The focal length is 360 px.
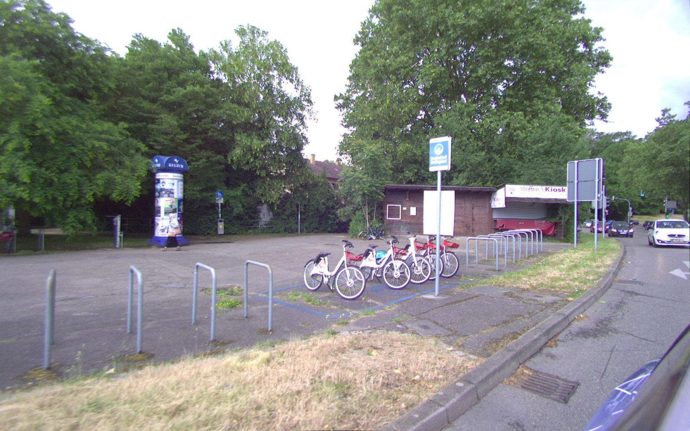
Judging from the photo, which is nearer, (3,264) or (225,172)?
(3,264)

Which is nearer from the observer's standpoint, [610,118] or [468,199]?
[468,199]

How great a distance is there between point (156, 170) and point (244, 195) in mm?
7743

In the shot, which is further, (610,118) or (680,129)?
(680,129)

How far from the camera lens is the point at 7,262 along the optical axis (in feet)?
33.9

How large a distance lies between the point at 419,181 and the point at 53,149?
686 inches

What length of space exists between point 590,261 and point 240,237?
18055 millimetres

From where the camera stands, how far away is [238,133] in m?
20.3

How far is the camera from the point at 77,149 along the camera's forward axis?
14.6m

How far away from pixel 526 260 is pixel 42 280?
13.1 metres

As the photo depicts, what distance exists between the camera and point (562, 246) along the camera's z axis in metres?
16.1

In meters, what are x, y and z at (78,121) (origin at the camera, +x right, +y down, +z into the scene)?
(-11.87, -3.90, 16.19)

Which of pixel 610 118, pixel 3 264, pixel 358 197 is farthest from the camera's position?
pixel 610 118

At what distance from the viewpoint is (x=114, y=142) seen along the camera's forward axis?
16.7m

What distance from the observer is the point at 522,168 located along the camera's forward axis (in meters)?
21.5

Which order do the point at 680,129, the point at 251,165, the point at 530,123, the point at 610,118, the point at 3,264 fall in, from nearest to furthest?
the point at 3,264
the point at 251,165
the point at 530,123
the point at 610,118
the point at 680,129

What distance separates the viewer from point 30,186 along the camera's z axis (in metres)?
12.2

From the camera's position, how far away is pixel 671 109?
4977 cm

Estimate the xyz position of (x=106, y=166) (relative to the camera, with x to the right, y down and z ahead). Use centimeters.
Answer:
(-1038, -194, 1582)

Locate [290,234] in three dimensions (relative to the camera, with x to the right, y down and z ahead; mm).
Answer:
(-3631, 1597, 25947)

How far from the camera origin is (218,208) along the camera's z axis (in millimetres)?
22665

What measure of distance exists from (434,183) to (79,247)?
16.8m

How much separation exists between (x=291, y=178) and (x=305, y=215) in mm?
3581
